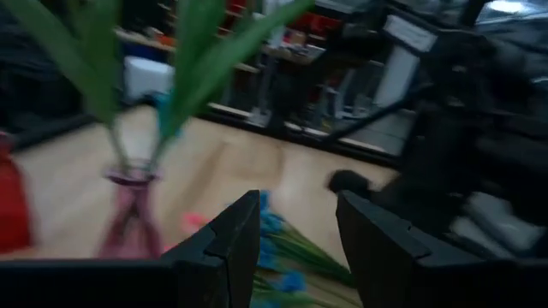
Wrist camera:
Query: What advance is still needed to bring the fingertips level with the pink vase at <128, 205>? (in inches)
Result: about 2.4 inches
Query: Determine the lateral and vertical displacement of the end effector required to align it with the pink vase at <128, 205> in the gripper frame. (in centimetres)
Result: left by 10.7 centimetres and down by 3.7 centimetres
